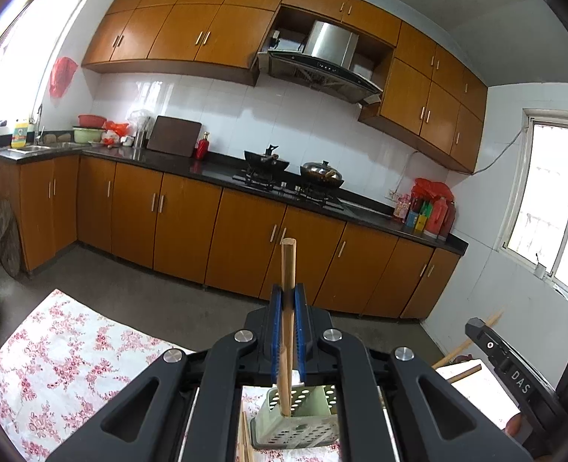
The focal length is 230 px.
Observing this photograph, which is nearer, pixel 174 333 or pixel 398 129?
pixel 174 333

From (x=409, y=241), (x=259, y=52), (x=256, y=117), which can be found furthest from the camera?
(x=256, y=117)

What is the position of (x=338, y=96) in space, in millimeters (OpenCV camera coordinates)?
(442, -1093, 1615)

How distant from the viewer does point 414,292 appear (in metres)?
1.61

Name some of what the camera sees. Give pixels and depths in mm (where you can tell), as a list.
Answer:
- floor stand brown kitchen cabinets (185, 221): 1298 mm
- pale green perforated utensil holder (300, 427): 178 mm
- floral tablecloth (65, 364)
- hob (307, 193): 1500 mm
- wooden chopstick (288, 289): 116 mm

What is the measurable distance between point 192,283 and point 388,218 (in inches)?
63.48

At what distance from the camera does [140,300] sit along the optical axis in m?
1.17

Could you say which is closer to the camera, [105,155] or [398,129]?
[105,155]

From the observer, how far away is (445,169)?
6.175ft

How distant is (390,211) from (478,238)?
0.88m

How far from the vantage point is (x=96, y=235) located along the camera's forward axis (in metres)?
1.28

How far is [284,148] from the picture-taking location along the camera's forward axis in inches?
68.97

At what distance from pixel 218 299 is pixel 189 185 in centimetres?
76.5

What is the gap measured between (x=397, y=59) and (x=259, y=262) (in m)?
1.79

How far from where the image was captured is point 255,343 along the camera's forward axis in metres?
0.07

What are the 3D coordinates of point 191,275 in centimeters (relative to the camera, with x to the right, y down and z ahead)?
(-61.2, 29.4, 142.4)

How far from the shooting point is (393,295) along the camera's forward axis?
1.60m

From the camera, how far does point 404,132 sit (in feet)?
4.82
